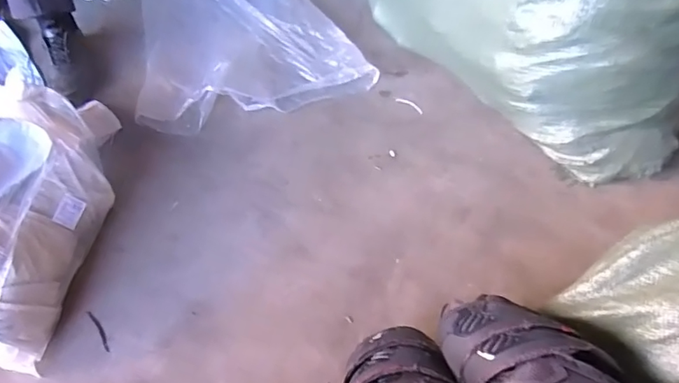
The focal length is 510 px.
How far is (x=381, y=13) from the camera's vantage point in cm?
117.2

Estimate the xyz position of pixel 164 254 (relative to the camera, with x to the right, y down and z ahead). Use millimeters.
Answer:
(-318, 114, 875)

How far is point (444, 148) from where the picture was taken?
1.072m

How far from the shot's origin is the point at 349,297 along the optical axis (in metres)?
0.861

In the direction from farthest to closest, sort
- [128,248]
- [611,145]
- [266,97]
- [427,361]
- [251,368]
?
[266,97], [611,145], [128,248], [251,368], [427,361]

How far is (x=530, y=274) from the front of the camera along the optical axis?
0.929 meters

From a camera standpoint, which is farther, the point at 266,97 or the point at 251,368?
the point at 266,97

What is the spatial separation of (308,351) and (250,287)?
149 millimetres

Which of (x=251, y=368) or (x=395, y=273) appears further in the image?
(x=395, y=273)

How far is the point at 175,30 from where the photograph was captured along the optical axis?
4.206ft

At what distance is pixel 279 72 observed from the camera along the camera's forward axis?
1.172 m

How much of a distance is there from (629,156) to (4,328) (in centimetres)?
108.3

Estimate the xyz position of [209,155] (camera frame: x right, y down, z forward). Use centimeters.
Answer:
(-27.9, -7.5, 104.0)

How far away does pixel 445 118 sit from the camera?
3.668ft

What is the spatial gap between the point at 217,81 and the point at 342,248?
0.485 m

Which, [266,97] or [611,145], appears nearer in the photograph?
[611,145]

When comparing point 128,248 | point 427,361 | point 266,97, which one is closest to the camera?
point 427,361

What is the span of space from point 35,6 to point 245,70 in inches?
19.07

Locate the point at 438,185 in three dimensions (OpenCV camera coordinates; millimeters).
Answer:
(183, -10, 1010)

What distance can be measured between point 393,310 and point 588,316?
0.282 meters

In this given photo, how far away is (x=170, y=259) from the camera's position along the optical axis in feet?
2.856

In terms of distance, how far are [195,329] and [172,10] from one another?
914mm

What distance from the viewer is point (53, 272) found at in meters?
0.783
